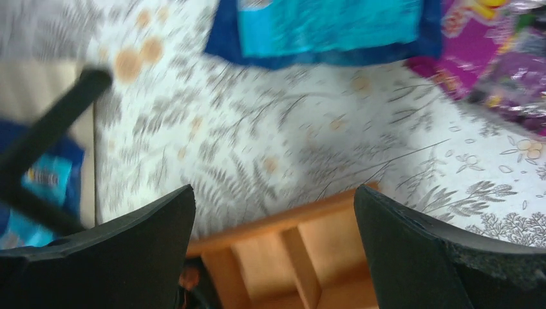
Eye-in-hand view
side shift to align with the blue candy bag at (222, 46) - left by 47 millimeters
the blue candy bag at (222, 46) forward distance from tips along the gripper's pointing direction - 156 millimeters
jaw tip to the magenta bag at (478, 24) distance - 176 millimeters
